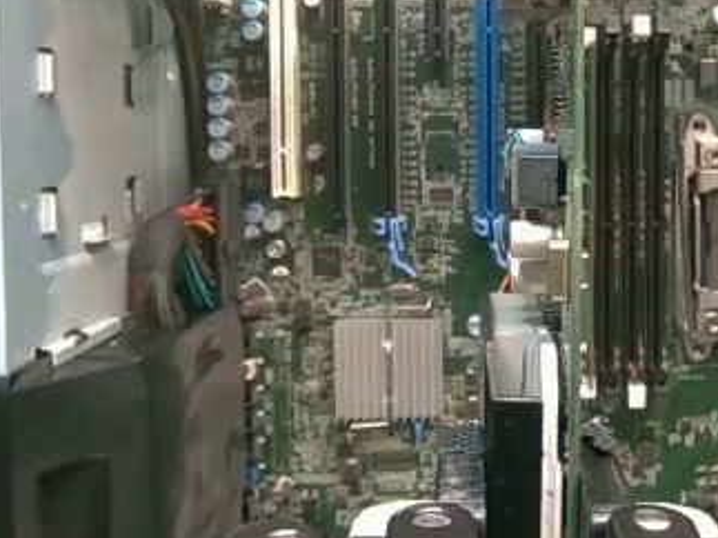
- Quick one: depth of the gpu located at <523, 525> in inches?
- 4.9 inches
- Given 20 inches, is pixel <450, 103> nearer the camera than that?
- yes
- I'm trying to figure out if pixel <252, 474> or pixel <130, 336> is closer to the camera. Which?
- pixel <130, 336>
- What's the distance from my viewpoint to pixel <21, 194> in inches?
- 9.4 inches
- How far is pixel <107, 405> from me, looking through this camera in inches?
- 10.0 inches
- What's the camera depth reading for pixel <92, 94> in inches?
- 11.0 inches
- From this vantage point, how far off is pixel <138, 178> in inches?
- 12.6 inches
